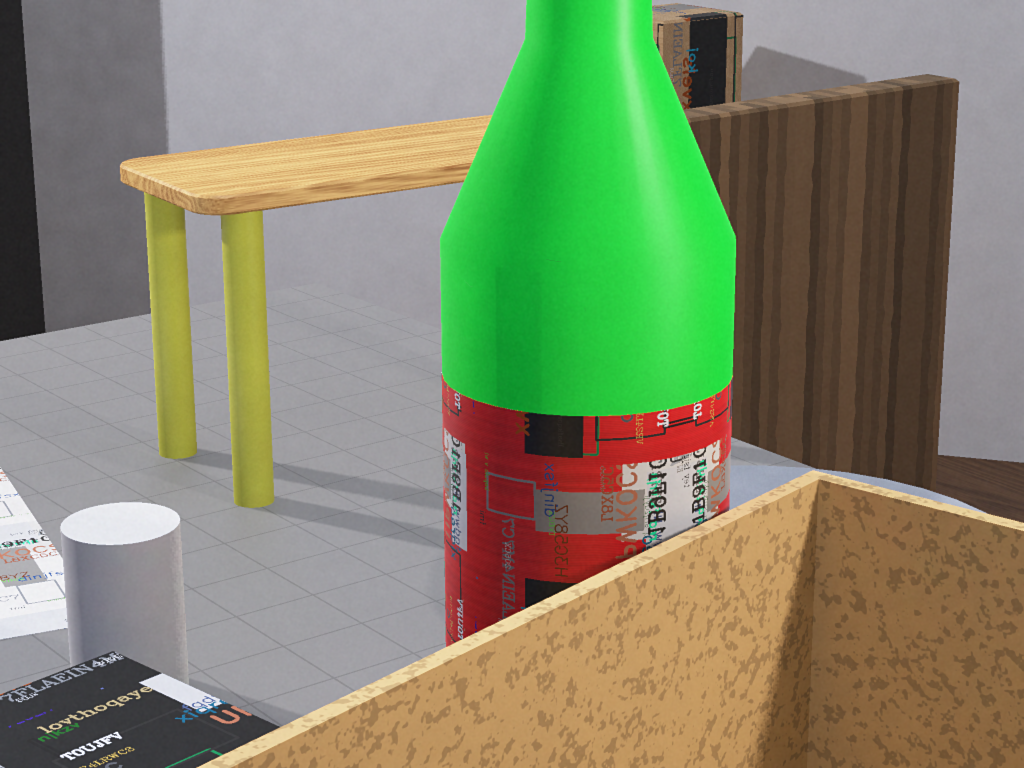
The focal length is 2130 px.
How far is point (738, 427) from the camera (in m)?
2.599
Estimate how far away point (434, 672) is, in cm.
45.4
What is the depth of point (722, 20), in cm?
332.2
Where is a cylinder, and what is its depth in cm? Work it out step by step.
Location: (126, 586)
Edge pixels: (66, 598), (183, 592)
Size in pixels = √((183 - 66)² + (598 - 592)²) = 117 px
True size ≈ 3.8 cm
Distance from the camera = focal length × true size / size in pixels = 2130 × 3.8 / 117 = 69.2 cm
